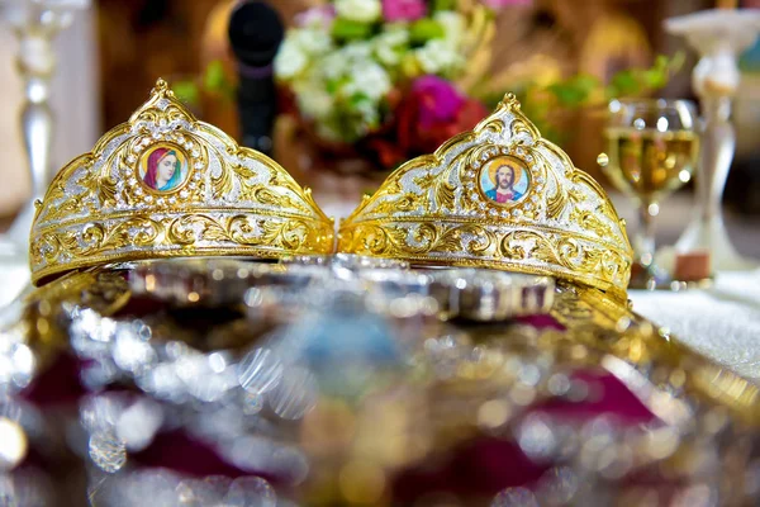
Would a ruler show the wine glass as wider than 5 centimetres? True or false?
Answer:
True.
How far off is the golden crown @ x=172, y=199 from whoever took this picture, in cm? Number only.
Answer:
69.5
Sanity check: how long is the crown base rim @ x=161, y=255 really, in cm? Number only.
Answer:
18.0
